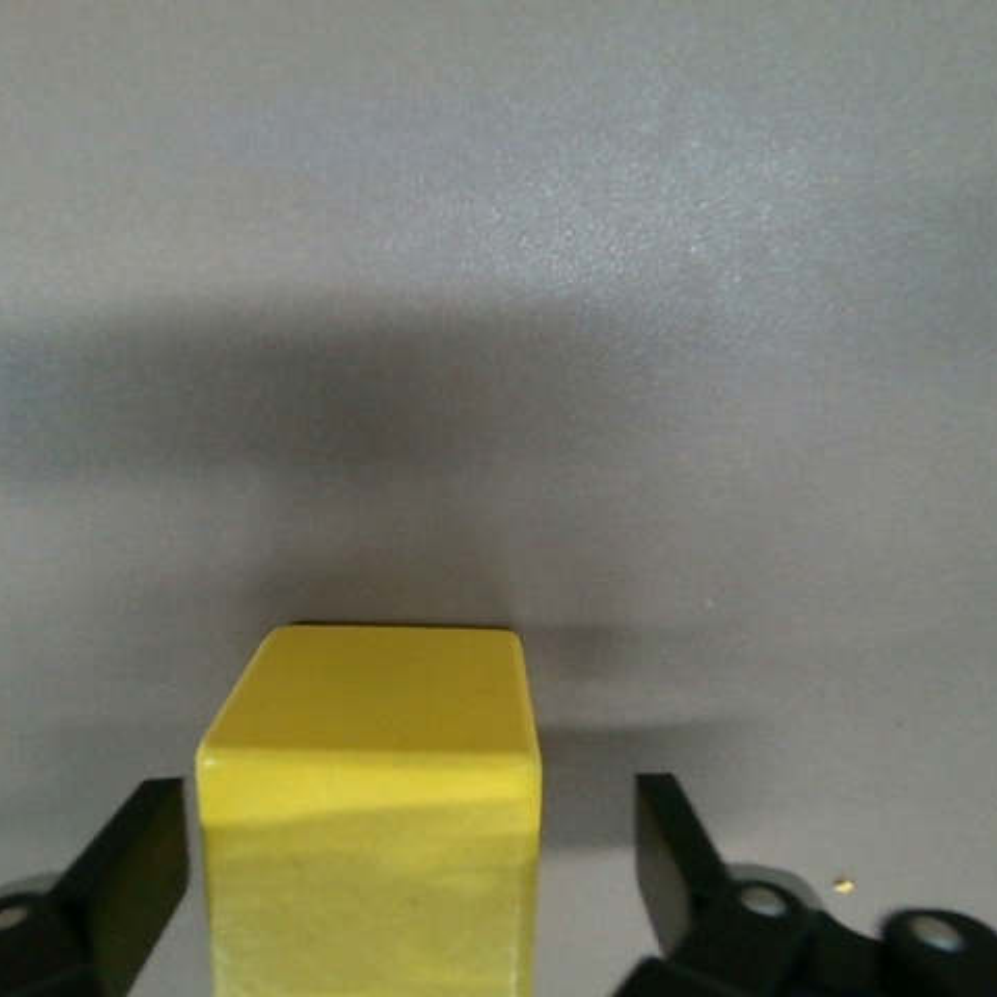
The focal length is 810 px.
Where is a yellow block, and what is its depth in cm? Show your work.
Location: (368, 767)
Edges: (200, 811), (539, 811)
Size in the image = 539 - 200 = 339 px
Real size ≈ 4.7 cm
Distance = focal length * real size / size in the image = 810 * 4.7 / 339 = 11.2 cm
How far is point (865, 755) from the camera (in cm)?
15.9
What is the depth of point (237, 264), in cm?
13.9
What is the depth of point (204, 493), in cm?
14.8
